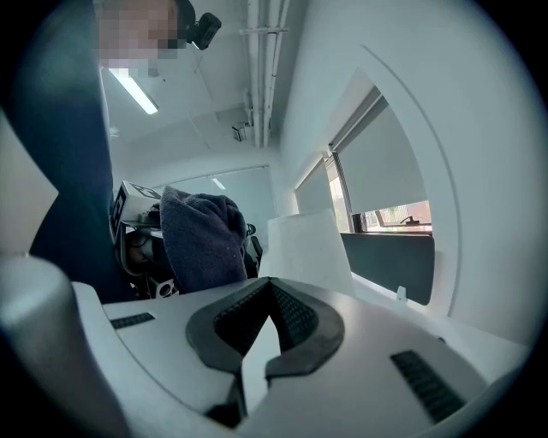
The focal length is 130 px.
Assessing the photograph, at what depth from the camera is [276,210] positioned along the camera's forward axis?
272.9cm

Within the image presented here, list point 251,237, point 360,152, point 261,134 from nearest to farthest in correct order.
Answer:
point 360,152, point 251,237, point 261,134

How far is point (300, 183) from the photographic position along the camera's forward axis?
2.180m

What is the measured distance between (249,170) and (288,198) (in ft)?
3.496

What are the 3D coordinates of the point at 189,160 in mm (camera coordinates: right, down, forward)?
(-2015, -1340, 2641)

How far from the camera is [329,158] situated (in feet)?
4.133

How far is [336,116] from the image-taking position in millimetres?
713

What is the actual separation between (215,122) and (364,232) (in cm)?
365.5

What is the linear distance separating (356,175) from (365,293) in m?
0.834

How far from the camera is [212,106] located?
2127 mm

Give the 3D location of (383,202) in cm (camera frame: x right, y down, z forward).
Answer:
(70.7, -9.1, 69.1)

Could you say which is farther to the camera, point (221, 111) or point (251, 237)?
point (221, 111)

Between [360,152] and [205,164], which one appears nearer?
[360,152]

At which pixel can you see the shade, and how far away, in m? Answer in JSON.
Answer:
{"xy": [309, 249], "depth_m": 0.163}

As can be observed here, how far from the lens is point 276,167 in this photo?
281.6 centimetres

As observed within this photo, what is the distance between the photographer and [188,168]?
263.4 centimetres

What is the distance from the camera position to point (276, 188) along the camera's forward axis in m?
2.769

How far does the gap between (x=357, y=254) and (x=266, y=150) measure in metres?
2.876

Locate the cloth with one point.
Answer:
(201, 239)
